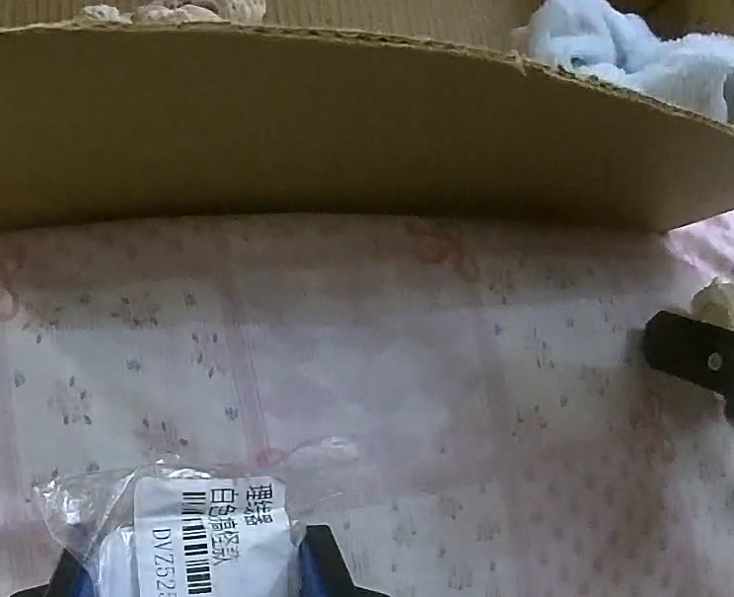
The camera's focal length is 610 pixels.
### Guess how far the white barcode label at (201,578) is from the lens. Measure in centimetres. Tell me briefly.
Looking through the camera, the white barcode label at (201,578) is about 9.7cm away.

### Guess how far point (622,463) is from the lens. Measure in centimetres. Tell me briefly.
Looking through the camera, point (622,463) is about 17.3cm away.

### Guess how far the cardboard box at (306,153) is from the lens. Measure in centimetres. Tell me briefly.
Looking through the camera, the cardboard box at (306,153) is about 13.5cm away.

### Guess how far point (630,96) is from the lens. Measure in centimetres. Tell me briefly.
Looking through the camera, point (630,96) is about 11.7cm away.

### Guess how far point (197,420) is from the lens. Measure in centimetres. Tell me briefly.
Looking through the camera, point (197,420) is about 13.8cm away.

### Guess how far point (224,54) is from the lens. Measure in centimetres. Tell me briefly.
Looking through the camera, point (224,54) is about 9.2cm away.

